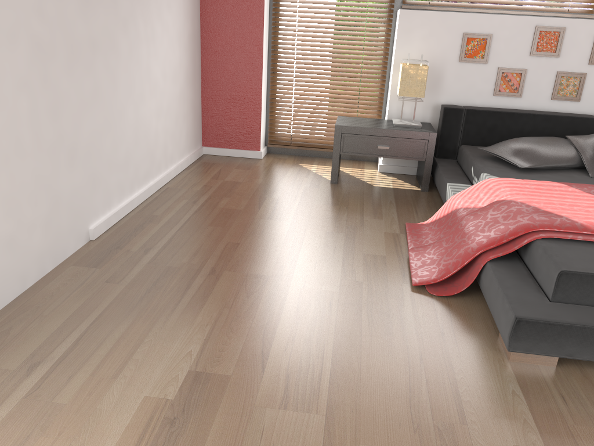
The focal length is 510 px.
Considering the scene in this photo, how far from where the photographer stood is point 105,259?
2.40m

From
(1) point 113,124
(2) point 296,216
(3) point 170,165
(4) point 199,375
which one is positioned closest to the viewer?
(4) point 199,375

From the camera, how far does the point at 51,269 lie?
2.28 meters

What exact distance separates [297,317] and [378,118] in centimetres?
261

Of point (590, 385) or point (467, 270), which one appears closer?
point (590, 385)

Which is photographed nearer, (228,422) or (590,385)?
(228,422)

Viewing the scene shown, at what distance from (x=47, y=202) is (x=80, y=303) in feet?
1.59

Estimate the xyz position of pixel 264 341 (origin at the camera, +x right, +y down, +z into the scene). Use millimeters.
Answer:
(-116, 427, 1854)

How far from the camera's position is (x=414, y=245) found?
2709 millimetres

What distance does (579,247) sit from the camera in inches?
79.8

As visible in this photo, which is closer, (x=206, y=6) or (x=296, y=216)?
(x=296, y=216)

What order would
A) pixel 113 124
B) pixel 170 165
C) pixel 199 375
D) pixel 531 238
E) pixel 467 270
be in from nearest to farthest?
pixel 199 375 → pixel 531 238 → pixel 467 270 → pixel 113 124 → pixel 170 165

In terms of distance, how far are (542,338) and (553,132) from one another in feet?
7.85

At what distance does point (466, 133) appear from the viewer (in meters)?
3.74

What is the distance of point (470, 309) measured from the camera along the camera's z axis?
2.15 m

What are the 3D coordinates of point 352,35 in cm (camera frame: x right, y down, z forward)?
(44, -147, 402)

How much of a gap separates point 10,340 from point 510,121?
3.34 metres

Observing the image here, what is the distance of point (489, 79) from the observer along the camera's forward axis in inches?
148

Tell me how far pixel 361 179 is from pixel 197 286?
1.99m

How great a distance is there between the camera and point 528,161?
311cm

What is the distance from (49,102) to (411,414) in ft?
6.05

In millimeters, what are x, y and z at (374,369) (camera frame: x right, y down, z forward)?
(262, 494, 1740)

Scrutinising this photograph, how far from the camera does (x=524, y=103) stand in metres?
3.79
